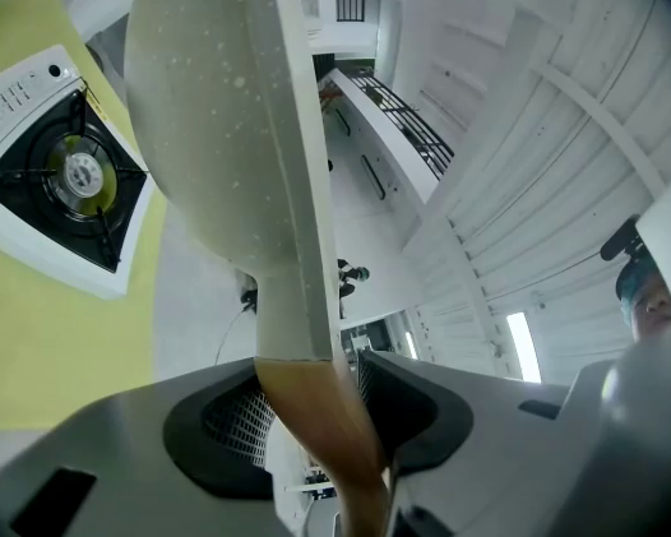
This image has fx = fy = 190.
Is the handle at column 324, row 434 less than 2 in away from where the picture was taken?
no
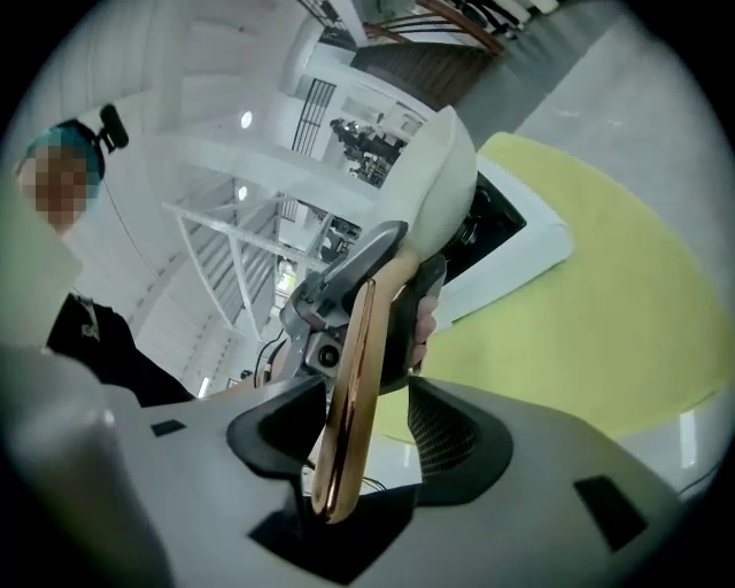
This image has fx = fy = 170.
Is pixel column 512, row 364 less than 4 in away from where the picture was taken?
no
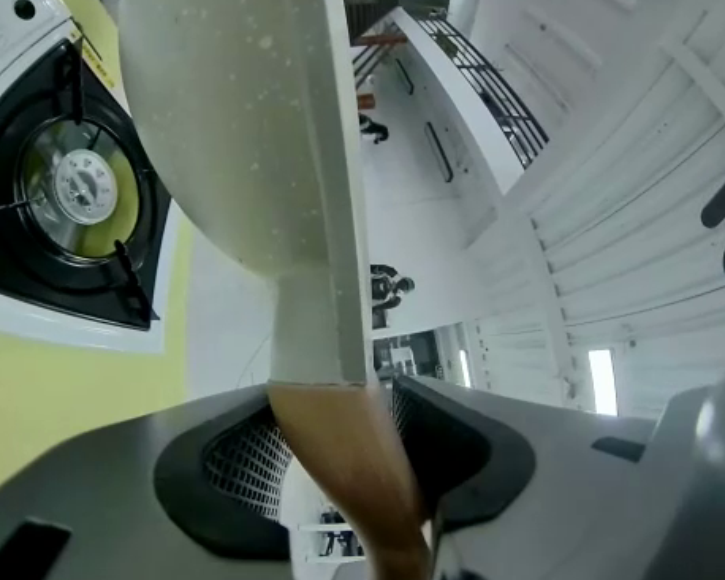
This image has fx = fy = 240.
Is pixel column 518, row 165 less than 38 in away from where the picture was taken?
no
